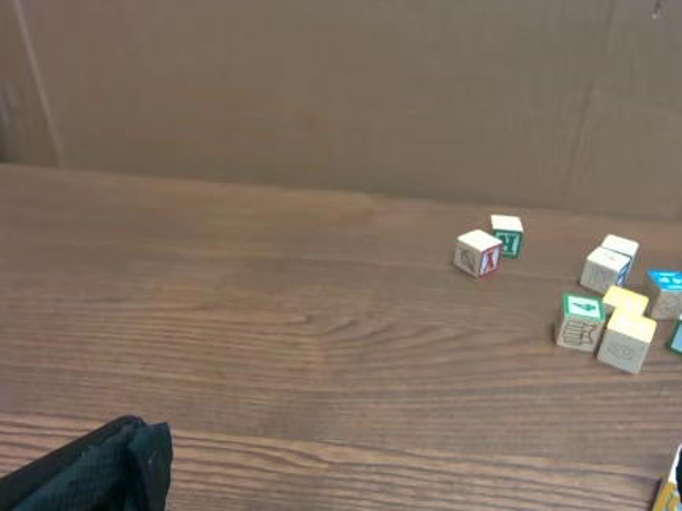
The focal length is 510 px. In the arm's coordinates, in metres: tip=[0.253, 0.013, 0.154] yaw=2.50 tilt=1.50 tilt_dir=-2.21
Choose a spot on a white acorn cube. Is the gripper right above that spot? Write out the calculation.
White acorn cube: at (478, 246)
Where the gripper would land: below the picture
Error right in the picture ≈ 0.076 m
Error up in the picture ≈ 0.341 m
Picture right, in the arm's axes = (cos(yaw), sin(yaw)) = (cos(2.50), sin(2.50)) = (-0.801, 0.598)
Picture up, in the arm's axes = (-sin(yaw), cos(yaw)) = (-0.598, -0.801)
Move = error right * picture right + error up * picture up = 0.076 * (-0.801, 0.598) + 0.341 * (-0.598, -0.801) = (-0.265, -0.228) m
Goal = tip + move = (0.253, 0.013) + (-0.265, -0.228) = (-0.012, -0.215) m
Distance to move = sqrt((-0.265)^2 + (-0.228)^2) = 0.350 m
Lined up (within 0.02 m)? 0.350 >= 0.02, so no
